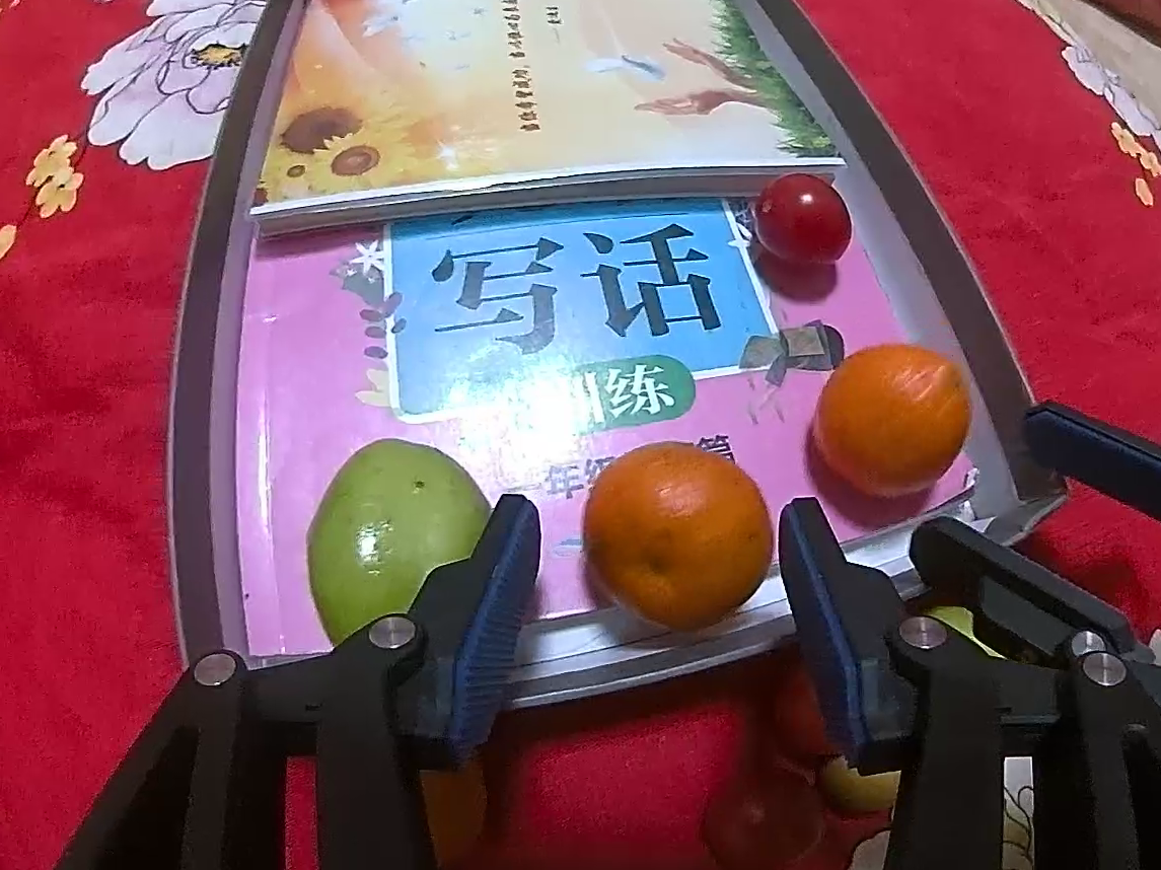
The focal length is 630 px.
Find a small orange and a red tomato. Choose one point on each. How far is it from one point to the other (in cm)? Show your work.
Small orange: pixel (893, 410), depth ≈ 14.7 cm
Red tomato: pixel (804, 222), depth ≈ 18.9 cm
Offset in the image plane ≈ 5.6 cm
Depth offset = 18.9 - 14.7 = 4.2 cm
Total distance = √(offset in the image plane² + depth offset²) = √(5.6² + 4.2²) = 7.0 cm
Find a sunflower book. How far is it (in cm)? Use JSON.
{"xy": [533, 89], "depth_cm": 21.3}
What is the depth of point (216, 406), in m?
0.133
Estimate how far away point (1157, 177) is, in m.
0.296
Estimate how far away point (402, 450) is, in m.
0.122
